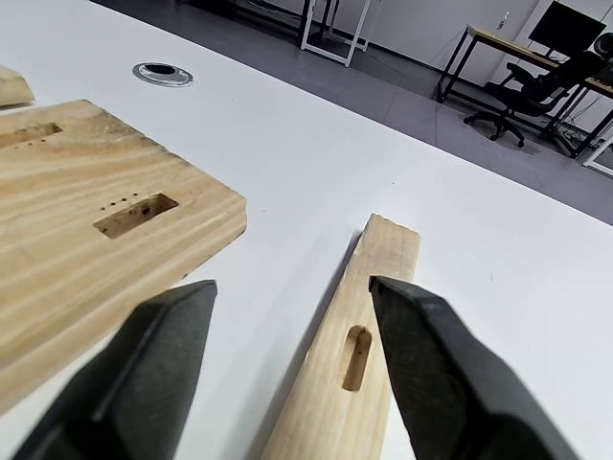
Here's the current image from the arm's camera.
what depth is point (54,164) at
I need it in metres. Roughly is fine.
0.16 metres
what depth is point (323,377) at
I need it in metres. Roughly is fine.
0.13 metres
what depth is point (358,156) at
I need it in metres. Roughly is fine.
0.32 metres
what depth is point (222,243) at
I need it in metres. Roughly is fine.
0.18 metres
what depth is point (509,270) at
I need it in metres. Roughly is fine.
0.25 metres
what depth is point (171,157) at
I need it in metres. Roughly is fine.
0.19 metres
